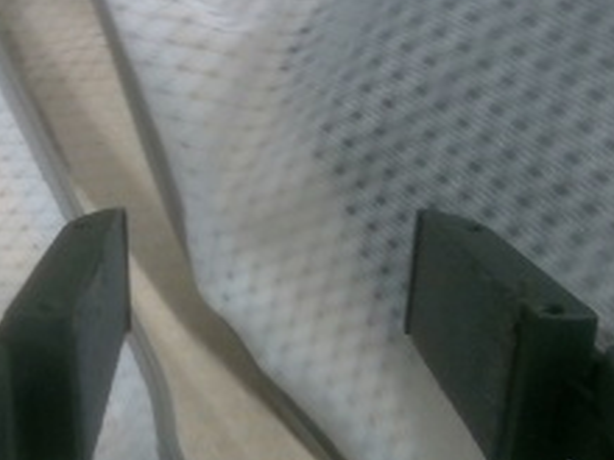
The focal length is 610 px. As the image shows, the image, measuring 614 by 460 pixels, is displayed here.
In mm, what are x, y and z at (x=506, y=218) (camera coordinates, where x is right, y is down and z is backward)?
(39, -2, -130)

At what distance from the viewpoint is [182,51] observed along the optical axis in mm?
145

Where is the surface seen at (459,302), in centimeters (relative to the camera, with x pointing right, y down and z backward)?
(2.1, 1.0, -9.2)

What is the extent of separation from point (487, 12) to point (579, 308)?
0.262 ft

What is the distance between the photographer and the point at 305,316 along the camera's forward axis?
0.510ft

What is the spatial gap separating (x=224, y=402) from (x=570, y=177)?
0.312 feet

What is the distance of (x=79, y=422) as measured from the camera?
0.07m

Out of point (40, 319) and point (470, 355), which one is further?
point (470, 355)

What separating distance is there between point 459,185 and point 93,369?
0.09m

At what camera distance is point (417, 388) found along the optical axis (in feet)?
0.46

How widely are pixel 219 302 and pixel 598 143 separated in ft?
0.31

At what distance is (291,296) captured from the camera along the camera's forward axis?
0.16 metres

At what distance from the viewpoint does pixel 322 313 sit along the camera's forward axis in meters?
0.15

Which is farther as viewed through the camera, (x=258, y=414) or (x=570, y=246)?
(x=258, y=414)

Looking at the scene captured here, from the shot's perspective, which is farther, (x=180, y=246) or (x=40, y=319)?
(x=180, y=246)

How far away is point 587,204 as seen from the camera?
119mm

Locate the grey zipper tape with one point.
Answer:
[140, 126]

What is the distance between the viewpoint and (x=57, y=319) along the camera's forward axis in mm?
67
